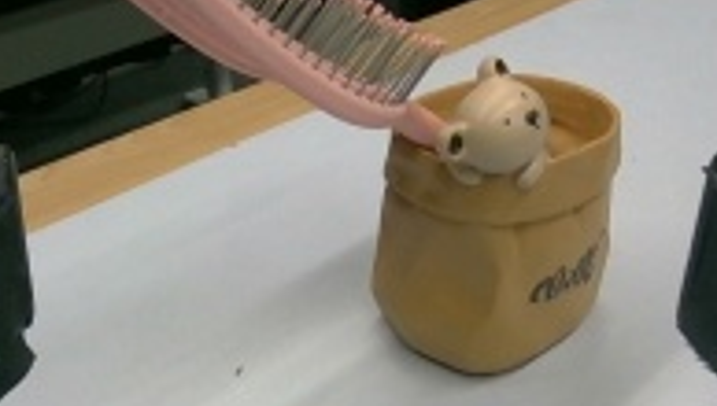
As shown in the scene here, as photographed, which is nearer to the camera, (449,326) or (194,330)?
(449,326)

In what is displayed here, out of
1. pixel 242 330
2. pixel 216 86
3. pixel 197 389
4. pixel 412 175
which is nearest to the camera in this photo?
pixel 412 175

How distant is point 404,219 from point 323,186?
0.136 m

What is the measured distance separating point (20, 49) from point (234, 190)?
1.448 metres

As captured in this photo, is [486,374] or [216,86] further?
[216,86]

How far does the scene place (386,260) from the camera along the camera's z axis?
28.0 cm

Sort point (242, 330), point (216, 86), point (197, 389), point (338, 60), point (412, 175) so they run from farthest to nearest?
point (216, 86) > point (242, 330) > point (197, 389) > point (412, 175) > point (338, 60)

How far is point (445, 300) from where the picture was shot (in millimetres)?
263

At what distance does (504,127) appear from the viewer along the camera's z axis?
8.81 inches

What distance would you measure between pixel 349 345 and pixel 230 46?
0.141 m

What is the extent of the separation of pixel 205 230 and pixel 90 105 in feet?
6.047

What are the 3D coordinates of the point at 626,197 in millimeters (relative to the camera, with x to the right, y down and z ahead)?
(120, -2, 372)

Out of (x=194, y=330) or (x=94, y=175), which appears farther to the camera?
(x=94, y=175)

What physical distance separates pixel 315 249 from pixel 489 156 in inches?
5.30

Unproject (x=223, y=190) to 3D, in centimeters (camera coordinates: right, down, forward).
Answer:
(-6.7, -0.6, 39.5)

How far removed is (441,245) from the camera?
0.256m

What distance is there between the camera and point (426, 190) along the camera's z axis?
0.250 m

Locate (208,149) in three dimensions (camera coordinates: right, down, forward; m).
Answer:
(-0.088, -0.031, 0.467)

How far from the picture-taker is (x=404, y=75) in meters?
0.218

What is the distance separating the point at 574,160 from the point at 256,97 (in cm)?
31.9

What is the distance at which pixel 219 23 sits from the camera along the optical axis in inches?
6.84

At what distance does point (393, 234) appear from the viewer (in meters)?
0.272

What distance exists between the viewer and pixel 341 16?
19.9cm
